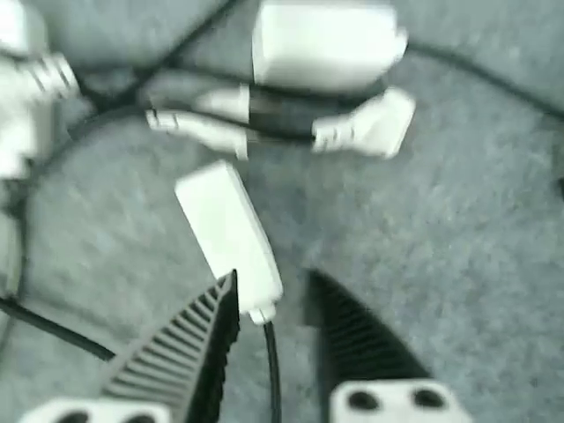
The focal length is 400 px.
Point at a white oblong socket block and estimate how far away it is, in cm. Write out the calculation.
Pixel: (230, 232)
Endpoints: (205, 258), (264, 230)
Size in pixels = √((264 − 205)² + (258 − 230)²) = 65 px
Actual size ≈ 2.2 cm
Depth = focal length × actual size ÷ size in pixels = 400 × 2.2 ÷ 65 = 13.5 cm
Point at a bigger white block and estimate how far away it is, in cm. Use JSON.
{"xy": [322, 45], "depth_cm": 13.0}
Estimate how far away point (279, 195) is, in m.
0.150
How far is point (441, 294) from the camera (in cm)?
16.1
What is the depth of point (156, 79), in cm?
14.5
